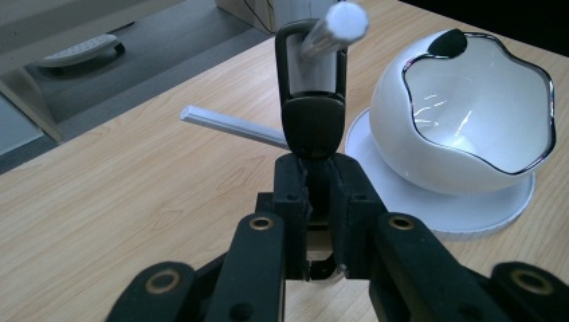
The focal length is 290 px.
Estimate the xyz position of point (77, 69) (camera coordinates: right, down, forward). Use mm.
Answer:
(-1093, -486, 1521)

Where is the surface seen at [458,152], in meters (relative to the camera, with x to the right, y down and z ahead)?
(0.112, -0.006, 0.186)

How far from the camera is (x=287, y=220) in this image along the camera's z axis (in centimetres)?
7.9

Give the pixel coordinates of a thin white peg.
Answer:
[336,26]

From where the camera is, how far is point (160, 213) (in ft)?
0.919

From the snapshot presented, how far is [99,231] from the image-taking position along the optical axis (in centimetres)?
27.4

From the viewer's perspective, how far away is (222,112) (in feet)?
1.186

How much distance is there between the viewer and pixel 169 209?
28.2 centimetres

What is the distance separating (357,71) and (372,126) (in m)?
0.170

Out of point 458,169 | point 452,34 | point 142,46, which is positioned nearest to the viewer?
point 458,169

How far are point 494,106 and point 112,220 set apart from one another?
0.367 m

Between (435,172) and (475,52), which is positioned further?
(475,52)

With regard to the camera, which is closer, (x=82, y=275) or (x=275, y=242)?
(x=275, y=242)

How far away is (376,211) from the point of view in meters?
0.077

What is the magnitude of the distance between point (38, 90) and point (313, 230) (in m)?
1.806

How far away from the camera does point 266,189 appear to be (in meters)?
0.286

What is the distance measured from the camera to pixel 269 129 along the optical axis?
128 mm

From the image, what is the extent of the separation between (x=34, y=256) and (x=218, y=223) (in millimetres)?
170
